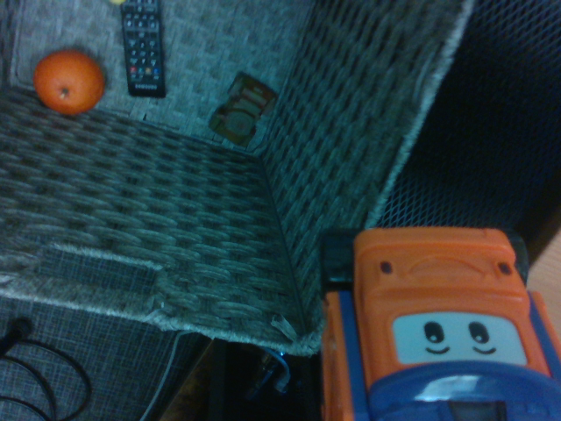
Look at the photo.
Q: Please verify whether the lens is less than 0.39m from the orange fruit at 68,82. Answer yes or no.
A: no
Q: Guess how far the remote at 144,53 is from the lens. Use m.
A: Roughly 0.642m.
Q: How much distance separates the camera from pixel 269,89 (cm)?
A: Somewhere near 68.5cm.
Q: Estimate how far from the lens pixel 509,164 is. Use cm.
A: Roughly 69.5cm.
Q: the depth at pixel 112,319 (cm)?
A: It's 97.9cm away.
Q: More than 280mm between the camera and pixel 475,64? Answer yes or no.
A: yes
